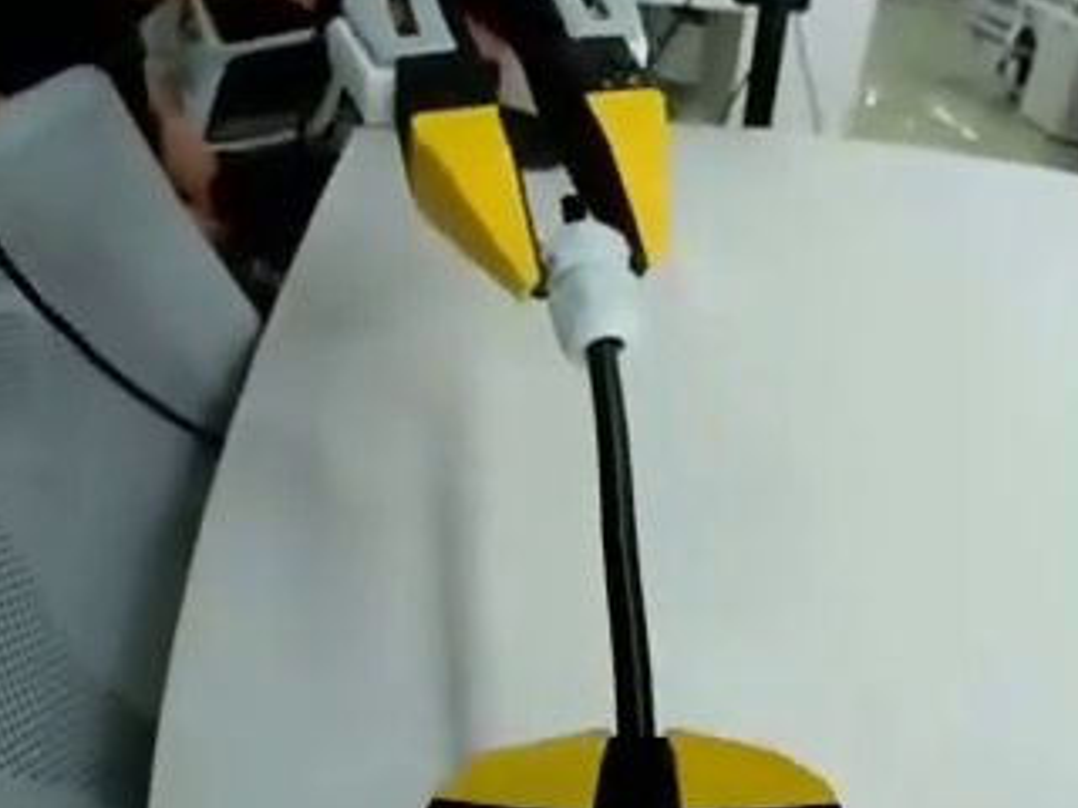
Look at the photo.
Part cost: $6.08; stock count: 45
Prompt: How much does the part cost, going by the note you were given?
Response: The part costs $6.08.

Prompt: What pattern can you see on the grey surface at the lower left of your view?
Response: Rows of small dark dots

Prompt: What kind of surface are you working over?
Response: A smooth white tabletop

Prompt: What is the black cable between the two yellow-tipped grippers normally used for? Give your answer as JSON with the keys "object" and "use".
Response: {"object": "black cable", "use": "carrying electrical power or signals"}

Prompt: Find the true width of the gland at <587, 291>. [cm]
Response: 1.9 cm

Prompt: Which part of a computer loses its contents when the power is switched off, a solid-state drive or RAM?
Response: RAM

